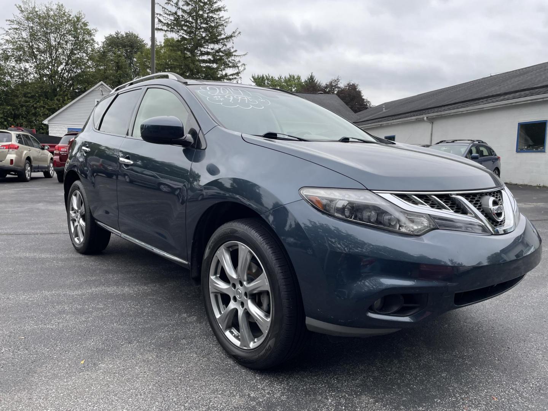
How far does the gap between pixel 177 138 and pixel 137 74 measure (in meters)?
64.7

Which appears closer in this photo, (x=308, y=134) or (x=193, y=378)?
(x=193, y=378)

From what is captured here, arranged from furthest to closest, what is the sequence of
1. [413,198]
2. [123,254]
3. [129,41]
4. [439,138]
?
[129,41] > [439,138] > [123,254] > [413,198]

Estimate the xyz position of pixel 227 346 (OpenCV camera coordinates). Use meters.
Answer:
(-0.26, 0.79, 2.52)

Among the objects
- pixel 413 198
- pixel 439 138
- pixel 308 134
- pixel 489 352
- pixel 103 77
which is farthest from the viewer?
pixel 103 77

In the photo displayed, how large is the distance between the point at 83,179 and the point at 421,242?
357 cm

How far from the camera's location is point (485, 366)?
2496mm

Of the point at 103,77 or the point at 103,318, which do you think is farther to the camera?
the point at 103,77

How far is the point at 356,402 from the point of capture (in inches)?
83.7

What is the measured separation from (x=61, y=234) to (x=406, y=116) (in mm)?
20980

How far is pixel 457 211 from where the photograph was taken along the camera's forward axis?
216cm

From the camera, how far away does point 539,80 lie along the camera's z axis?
17828 mm

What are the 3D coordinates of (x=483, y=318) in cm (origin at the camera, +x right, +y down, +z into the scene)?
(149, 80, 320)

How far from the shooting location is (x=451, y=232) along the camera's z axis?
6.72ft

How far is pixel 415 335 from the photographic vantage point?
2.91m

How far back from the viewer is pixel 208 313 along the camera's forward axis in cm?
269

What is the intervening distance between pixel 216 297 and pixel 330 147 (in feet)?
3.62

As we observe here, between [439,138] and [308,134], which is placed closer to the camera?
[308,134]

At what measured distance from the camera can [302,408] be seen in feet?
6.79

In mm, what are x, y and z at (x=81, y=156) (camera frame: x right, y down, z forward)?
(-1922, -488, 4492)

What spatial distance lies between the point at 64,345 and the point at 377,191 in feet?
6.71

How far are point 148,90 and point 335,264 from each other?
255 centimetres

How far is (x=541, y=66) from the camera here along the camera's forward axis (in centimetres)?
2148
